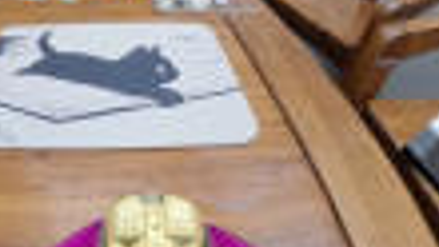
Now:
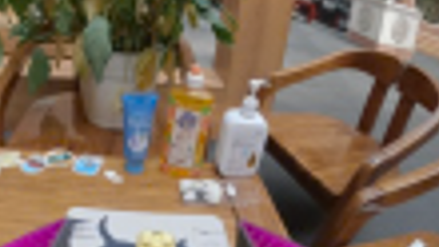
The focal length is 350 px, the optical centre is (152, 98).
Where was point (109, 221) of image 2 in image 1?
[54, 34]
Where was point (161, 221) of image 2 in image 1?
[126, 30]
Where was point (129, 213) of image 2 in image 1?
[83, 25]
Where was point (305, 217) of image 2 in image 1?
hidden
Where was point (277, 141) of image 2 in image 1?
out of view
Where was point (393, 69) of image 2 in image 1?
out of view
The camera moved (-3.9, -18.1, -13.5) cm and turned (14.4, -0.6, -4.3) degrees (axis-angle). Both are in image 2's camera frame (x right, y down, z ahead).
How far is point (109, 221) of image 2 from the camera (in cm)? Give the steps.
Same point in image 1: (54, 34)
Lens distortion: too large to triangulate
Depth ≈ 54.0 cm
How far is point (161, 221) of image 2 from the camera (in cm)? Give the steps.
Same point in image 1: (126, 30)
Lens distortion: too large to triangulate
Depth ≈ 55.1 cm
